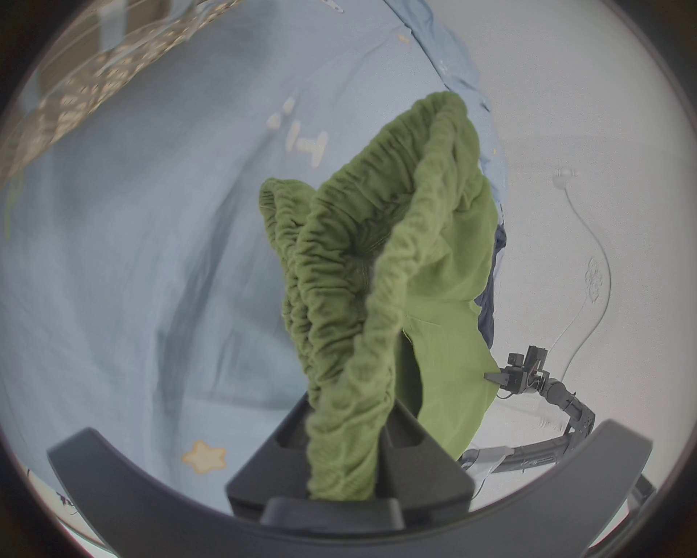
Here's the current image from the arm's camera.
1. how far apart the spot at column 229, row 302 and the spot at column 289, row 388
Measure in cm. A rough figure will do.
They're about 8 cm apart.
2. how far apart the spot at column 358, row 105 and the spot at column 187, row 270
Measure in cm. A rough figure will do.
They're about 20 cm apart.
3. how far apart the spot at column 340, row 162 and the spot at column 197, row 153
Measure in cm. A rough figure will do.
They're about 10 cm apart.
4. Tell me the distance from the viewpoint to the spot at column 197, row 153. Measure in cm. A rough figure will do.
About 7 cm from the camera.
